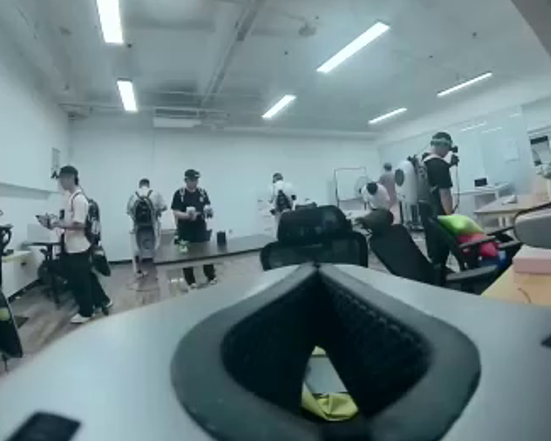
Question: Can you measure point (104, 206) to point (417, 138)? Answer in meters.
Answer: around 7.076m

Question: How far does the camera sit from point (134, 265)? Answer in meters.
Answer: around 4.259m

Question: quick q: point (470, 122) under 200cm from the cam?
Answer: no

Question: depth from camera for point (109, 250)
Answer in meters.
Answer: around 4.826m

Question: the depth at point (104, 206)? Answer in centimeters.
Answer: around 469.4cm

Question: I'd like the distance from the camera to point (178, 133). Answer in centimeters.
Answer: around 513.6cm

